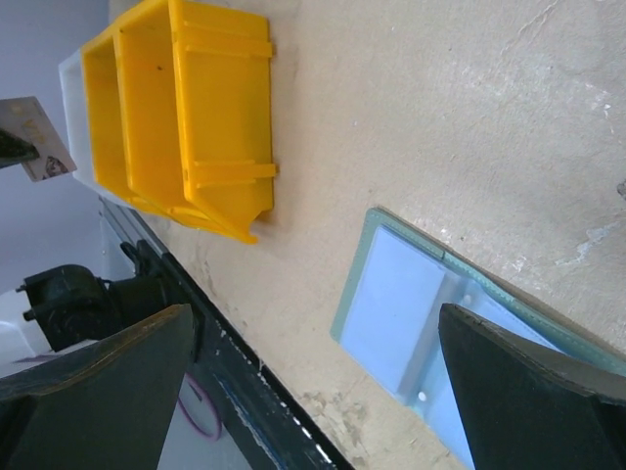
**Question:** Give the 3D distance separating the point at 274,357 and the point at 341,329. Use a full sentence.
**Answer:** Going straight from the point at 274,357 to the point at 341,329 covers 4.4 in.

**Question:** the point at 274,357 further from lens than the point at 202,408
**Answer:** no

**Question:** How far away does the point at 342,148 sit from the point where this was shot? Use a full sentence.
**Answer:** The point at 342,148 has a depth from the camera of 11.1 in.

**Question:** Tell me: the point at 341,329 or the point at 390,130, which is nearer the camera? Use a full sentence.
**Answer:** The point at 341,329 and the point at 390,130 differ in depth, and the closer of them is the point at 390,130.

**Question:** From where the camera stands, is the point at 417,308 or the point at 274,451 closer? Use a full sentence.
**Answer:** Comparing the point at 417,308 and the point at 274,451, the smaller distance from the camera belongs to the point at 417,308.

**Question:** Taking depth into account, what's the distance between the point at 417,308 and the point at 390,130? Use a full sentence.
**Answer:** The Euclidean distance from the point at 417,308 to the point at 390,130 measures 4.1 in.

